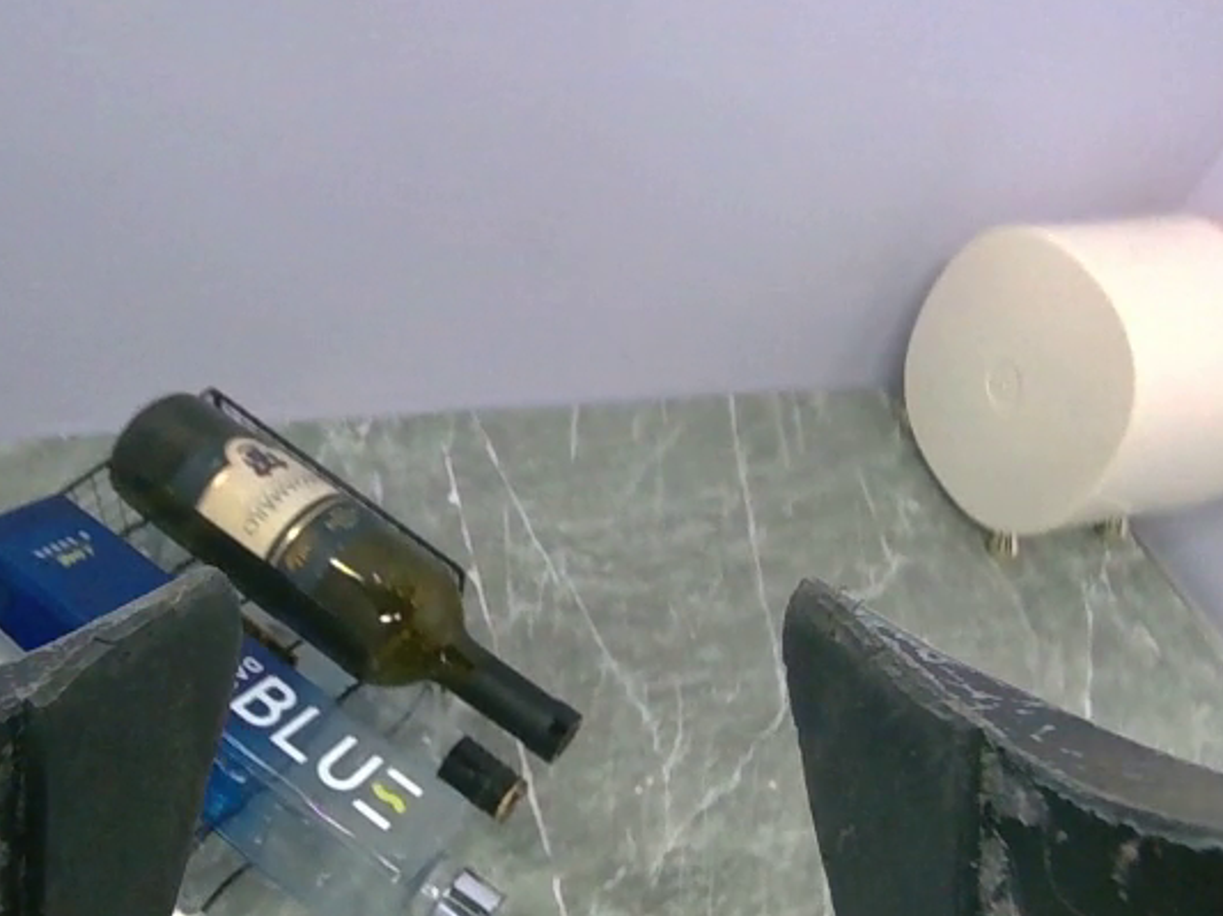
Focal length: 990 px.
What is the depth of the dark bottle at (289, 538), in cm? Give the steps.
Real size ~ 29.2 cm
Edge pixels: (131, 423), (568, 742)
Size in the image = sqrt((568 - 131)**2 + (742 - 423)**2) = 541 px
Depth = focal length * real size / size in the image = 990 * 29.2 / 541 = 53.4 cm
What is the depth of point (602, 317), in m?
0.800
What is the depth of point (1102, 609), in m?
0.820
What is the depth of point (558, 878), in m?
0.595
